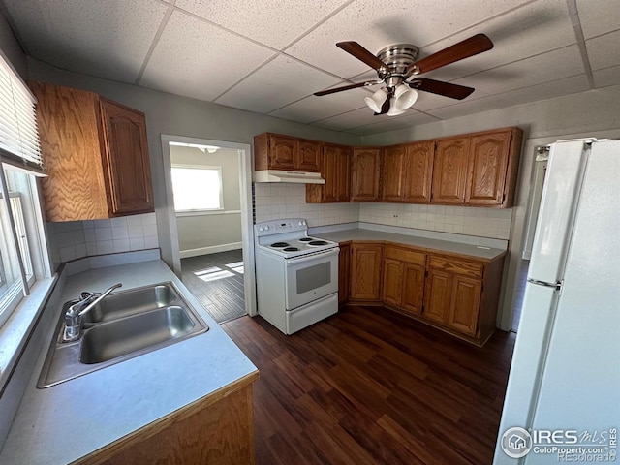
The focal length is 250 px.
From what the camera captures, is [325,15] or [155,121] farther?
[155,121]

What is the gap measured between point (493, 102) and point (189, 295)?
3.05 meters

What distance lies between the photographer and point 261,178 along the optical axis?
9.02 feet

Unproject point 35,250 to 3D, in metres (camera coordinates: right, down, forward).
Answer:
(-1.56, 0.10, 1.43)

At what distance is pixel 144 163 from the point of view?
1.85 m

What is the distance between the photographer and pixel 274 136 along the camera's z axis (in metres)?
2.64

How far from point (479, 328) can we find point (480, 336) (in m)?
0.09

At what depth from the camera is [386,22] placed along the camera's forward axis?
1.24 metres

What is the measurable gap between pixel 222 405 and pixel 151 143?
215 centimetres

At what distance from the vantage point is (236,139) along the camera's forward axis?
105 inches

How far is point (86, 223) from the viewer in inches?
76.4

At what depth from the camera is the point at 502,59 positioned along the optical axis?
1.57 metres

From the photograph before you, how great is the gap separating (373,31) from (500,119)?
80.6 inches

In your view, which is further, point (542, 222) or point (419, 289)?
point (419, 289)

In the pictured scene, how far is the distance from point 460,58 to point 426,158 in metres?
1.85

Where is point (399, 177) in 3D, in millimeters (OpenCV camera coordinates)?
(1132, -692, 3188)

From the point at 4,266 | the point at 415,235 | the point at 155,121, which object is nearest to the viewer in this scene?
the point at 4,266

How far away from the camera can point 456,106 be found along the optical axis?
8.08 feet

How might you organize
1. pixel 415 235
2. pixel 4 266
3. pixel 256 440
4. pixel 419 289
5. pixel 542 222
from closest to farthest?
pixel 542 222
pixel 4 266
pixel 256 440
pixel 419 289
pixel 415 235

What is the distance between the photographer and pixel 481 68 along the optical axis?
5.54ft

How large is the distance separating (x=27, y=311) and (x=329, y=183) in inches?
110

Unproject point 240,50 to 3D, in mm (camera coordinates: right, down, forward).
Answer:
(-412, -1080, 1499)
